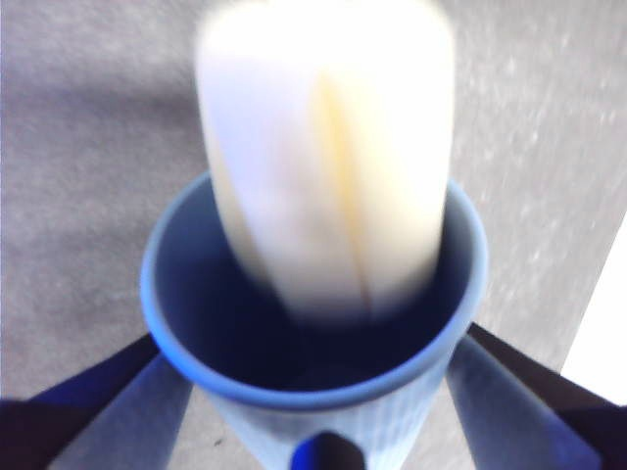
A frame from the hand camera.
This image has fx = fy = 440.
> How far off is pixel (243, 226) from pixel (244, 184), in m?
Roughly 0.011 meters.
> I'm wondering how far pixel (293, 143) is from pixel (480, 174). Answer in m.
Roughly 0.255 meters.
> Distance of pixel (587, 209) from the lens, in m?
Roughly 0.535 meters.
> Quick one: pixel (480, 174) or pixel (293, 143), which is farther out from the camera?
Pixel (480, 174).
